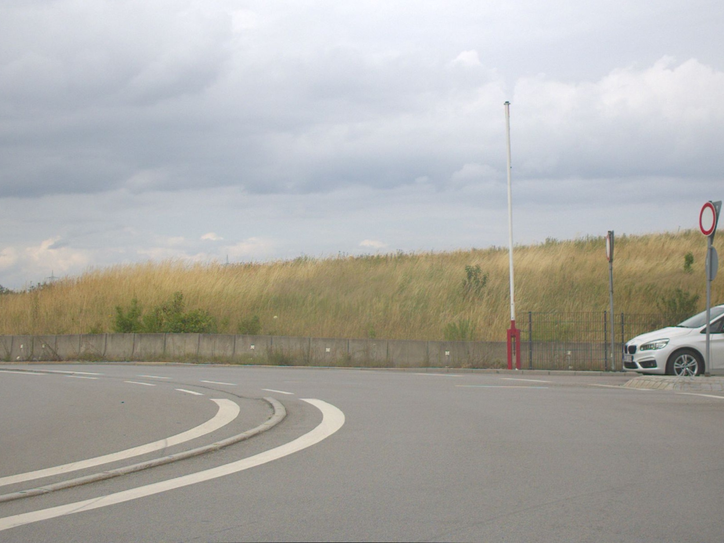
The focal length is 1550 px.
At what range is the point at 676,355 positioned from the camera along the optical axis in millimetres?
29134

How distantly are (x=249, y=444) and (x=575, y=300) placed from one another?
105 ft

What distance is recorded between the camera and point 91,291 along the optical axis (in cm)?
5149

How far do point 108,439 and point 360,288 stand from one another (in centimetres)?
3140

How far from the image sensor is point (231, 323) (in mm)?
43680

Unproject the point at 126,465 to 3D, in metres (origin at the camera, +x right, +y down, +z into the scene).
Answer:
(-1.99, 1.62, 13.02)

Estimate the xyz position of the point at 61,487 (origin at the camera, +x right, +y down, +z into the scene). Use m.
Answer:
(-2.25, 1.61, 11.59)

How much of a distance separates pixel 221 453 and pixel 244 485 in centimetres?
209

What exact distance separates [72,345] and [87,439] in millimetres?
28405

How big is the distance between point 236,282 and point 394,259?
7.13 meters

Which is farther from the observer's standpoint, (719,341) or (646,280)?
(646,280)

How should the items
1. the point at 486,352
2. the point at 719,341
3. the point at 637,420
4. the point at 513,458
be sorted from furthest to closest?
the point at 486,352
the point at 719,341
the point at 637,420
the point at 513,458

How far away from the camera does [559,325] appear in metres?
43.2

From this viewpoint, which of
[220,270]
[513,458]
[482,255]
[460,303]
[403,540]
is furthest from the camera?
[482,255]

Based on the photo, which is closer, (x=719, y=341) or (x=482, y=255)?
(x=719, y=341)

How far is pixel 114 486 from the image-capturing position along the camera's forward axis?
11.5m

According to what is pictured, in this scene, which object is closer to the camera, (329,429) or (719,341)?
(329,429)

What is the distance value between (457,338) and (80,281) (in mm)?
18624

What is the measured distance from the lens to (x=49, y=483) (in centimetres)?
1177

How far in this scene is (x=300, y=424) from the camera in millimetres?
17553

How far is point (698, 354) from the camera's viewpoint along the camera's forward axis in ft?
95.4

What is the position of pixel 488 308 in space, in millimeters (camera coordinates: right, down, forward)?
(3554, 1044, 43854)

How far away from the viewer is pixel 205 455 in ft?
45.8
